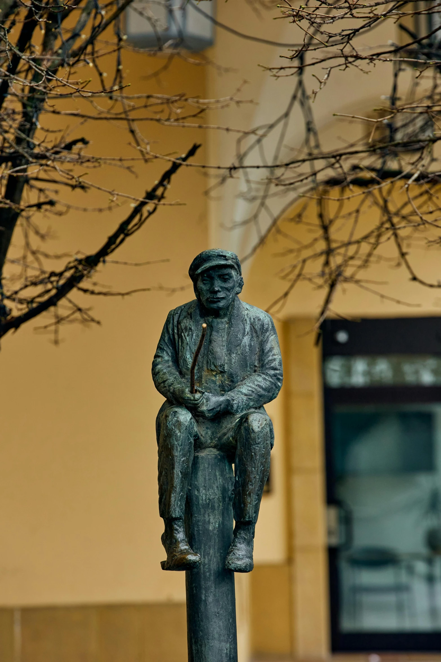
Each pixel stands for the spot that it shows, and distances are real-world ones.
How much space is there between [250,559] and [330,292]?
13.2ft

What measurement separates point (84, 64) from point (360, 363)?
8.69m

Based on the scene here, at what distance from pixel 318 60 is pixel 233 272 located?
129 cm

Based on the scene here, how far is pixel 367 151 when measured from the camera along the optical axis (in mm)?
8328

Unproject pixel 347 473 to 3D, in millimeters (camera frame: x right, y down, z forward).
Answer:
(1256, 1411, 17203)

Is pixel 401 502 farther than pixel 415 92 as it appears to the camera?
Yes

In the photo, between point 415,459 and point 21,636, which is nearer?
point 21,636

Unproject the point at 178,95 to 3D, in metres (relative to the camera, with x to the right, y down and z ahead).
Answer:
(-0.23, -1.29, 9.50)

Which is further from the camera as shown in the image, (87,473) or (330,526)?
(330,526)

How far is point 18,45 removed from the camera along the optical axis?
8.32 metres

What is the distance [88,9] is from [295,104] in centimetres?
361

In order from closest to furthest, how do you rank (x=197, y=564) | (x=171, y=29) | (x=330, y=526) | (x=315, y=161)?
(x=197, y=564) < (x=171, y=29) < (x=315, y=161) < (x=330, y=526)

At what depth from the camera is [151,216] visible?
12727 millimetres

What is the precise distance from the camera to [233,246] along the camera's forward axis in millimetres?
12969

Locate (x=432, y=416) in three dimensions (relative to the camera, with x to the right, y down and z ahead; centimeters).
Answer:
(209, 84, 1714)

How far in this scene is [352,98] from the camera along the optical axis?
13195 millimetres

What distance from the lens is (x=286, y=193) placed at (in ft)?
46.0

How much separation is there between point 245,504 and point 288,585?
10.2 metres

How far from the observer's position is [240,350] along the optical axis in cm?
657

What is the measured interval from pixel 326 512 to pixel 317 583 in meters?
0.97

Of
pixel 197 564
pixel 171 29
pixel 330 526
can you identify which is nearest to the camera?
pixel 197 564

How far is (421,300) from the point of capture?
16.9 meters

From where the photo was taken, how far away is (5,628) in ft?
40.0
